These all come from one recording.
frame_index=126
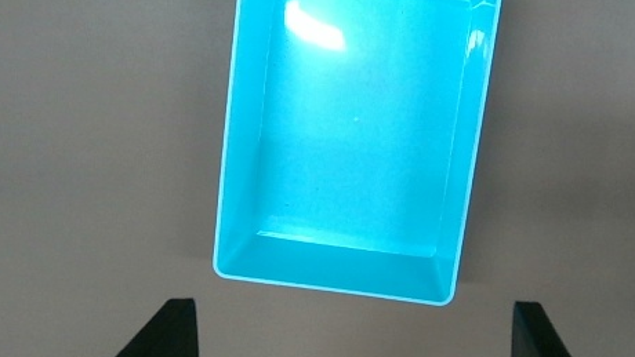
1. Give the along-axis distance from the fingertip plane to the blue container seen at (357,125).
445 millimeters.
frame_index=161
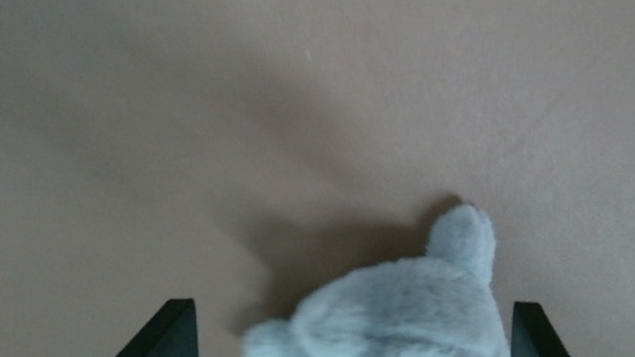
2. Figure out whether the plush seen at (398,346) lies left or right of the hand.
Right.
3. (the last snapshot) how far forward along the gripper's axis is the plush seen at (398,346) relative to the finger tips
25 millimeters.
